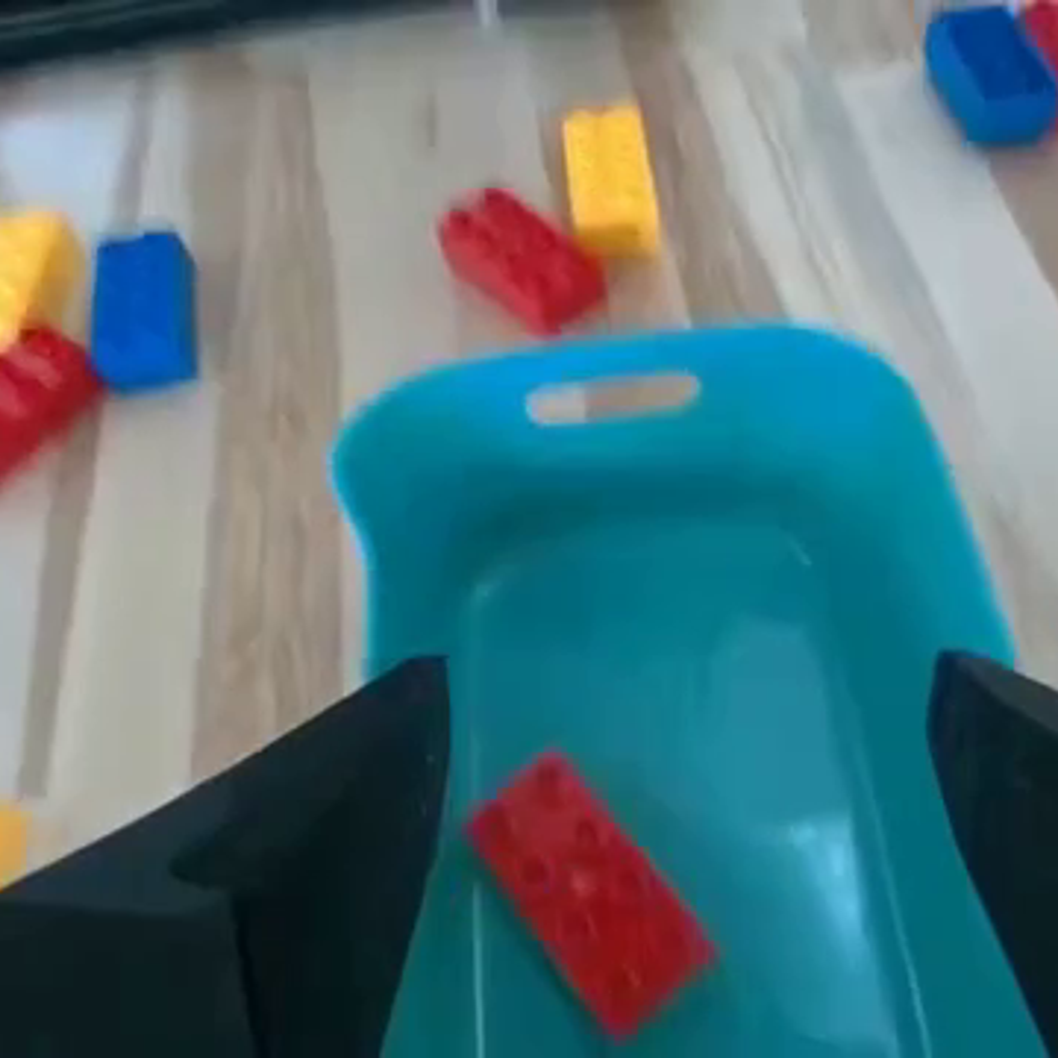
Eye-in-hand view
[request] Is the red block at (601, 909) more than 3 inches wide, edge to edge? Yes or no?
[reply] no
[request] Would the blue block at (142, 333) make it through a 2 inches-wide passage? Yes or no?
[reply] yes
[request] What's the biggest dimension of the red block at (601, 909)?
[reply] I make the red block at (601, 909) about 2.6 inches.
